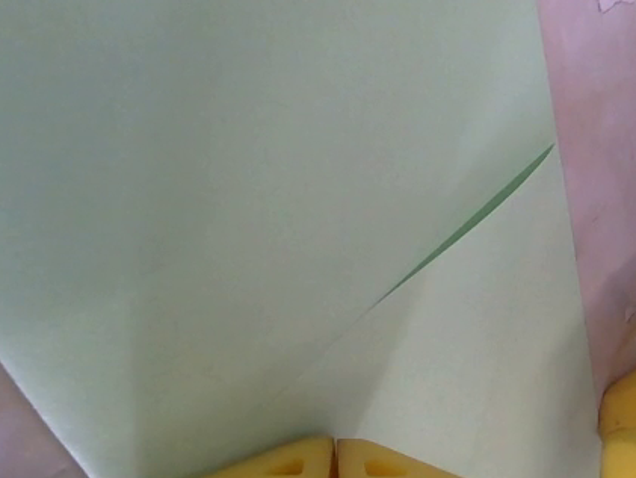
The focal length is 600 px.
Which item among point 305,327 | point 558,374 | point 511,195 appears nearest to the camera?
point 305,327

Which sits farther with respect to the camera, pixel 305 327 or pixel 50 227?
pixel 305 327

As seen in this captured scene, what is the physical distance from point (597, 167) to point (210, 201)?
0.090m

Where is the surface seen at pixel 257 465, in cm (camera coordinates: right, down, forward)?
(-0.8, 3.0, 8.0)

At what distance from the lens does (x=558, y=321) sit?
128mm

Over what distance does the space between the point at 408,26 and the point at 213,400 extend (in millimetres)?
60

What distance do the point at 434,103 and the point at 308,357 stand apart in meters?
0.044

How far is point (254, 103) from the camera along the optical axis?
0.246 ft

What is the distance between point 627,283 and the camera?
0.474ft

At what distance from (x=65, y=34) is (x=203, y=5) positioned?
0.016 metres

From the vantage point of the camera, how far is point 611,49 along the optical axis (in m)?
0.121

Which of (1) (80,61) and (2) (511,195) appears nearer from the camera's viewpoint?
(1) (80,61)

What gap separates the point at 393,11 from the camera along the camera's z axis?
0.085 meters

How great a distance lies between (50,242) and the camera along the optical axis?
0.209 feet

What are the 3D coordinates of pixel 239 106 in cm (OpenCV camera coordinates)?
(-1.0, -1.6, 7.4)

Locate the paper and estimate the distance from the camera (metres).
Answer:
(233,109), 0.073 metres

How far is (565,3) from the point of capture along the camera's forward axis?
10.9cm

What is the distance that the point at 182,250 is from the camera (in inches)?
2.86
